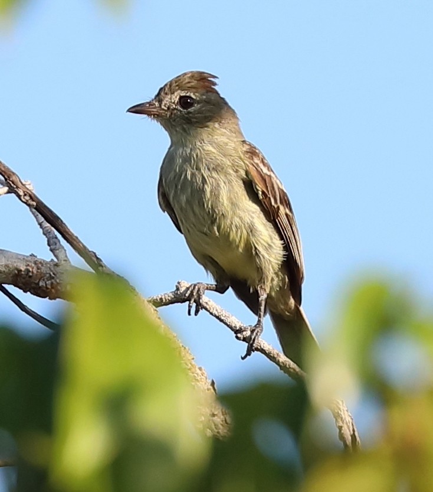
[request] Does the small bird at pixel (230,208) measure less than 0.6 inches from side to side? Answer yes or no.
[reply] no
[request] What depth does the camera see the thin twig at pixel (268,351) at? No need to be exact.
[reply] 16 inches
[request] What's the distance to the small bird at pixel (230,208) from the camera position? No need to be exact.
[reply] 18 inches
